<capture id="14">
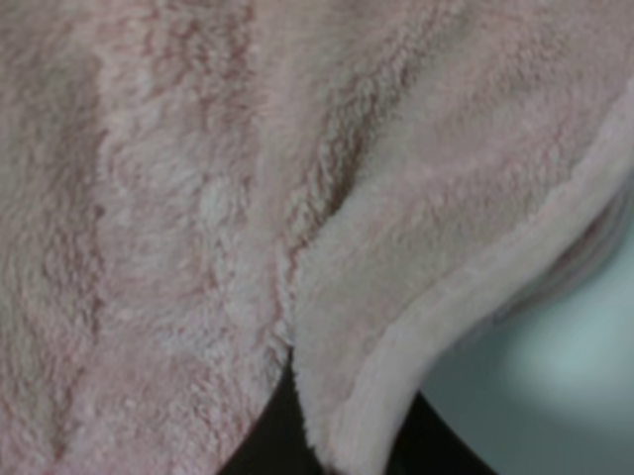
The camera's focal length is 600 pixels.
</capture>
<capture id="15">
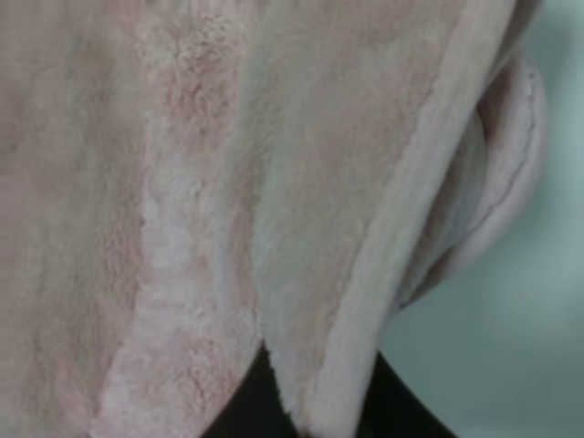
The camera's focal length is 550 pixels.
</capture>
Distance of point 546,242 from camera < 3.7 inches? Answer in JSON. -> {"estimate": false}
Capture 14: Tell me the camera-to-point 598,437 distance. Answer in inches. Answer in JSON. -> {"estimate_in": 6}
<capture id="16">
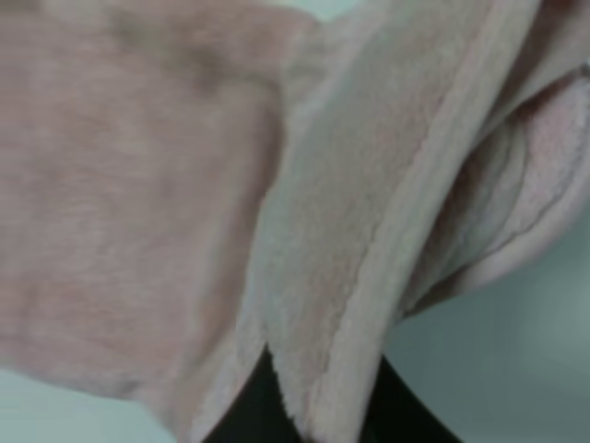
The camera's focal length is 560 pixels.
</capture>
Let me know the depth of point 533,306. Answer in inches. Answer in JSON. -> {"estimate_in": 11}
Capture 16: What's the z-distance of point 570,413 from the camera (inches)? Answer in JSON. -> {"estimate_in": 11}
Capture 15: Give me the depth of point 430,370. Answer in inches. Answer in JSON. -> {"estimate_in": 9}
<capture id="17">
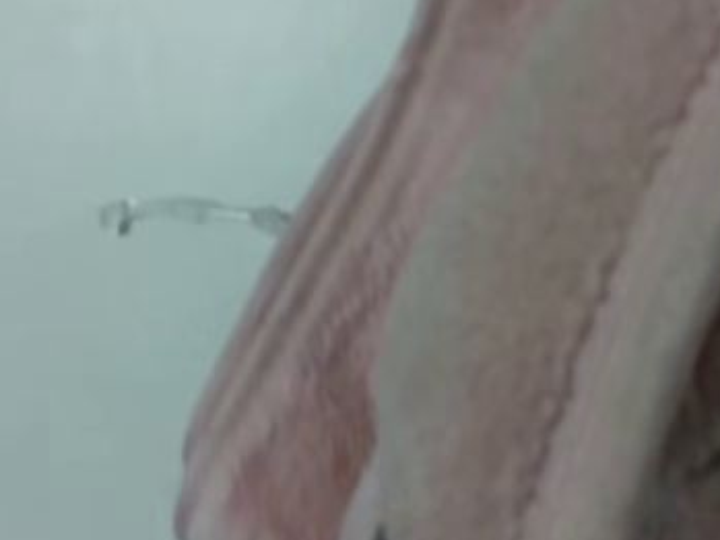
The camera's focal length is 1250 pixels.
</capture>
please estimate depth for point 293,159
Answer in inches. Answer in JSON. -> {"estimate_in": 11}
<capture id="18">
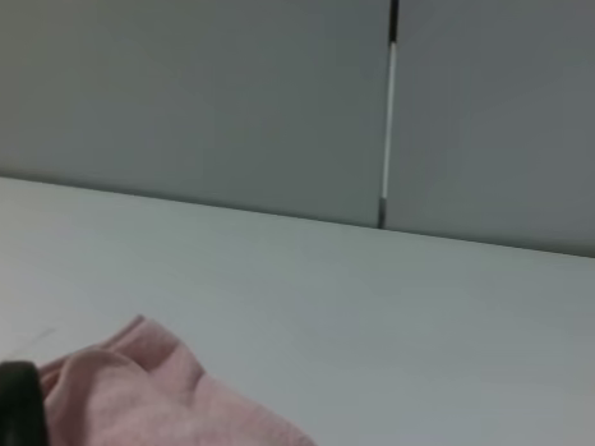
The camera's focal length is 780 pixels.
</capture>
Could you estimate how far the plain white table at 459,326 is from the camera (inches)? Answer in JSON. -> {"estimate_in": 24}
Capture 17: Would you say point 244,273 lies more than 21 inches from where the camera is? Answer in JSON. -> {"estimate": false}
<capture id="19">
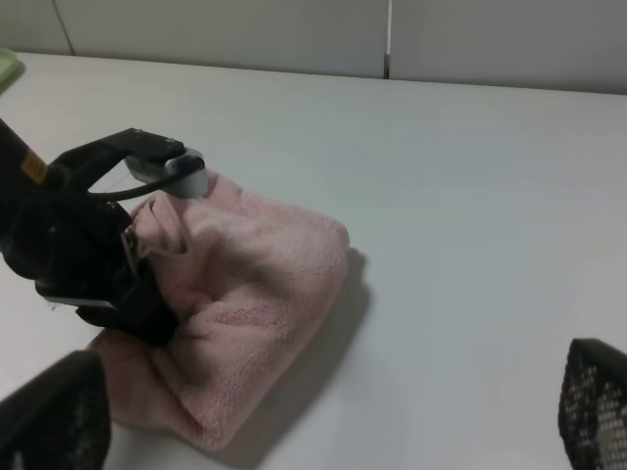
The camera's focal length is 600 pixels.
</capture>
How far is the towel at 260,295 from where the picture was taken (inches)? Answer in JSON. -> {"estimate_in": 16}
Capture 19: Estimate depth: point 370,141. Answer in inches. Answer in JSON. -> {"estimate_in": 24}
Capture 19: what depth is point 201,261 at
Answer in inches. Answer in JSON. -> {"estimate_in": 17}
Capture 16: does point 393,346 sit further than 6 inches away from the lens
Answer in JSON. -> {"estimate": true}
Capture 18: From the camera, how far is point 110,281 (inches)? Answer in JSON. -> {"estimate_in": 26}
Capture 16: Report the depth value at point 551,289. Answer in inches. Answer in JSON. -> {"estimate_in": 11}
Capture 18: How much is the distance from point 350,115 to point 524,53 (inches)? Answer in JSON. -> {"estimate_in": 6}
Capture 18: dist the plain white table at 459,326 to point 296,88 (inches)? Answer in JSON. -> {"estimate_in": 9}
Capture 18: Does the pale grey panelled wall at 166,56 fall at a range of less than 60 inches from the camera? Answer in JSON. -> {"estimate": true}
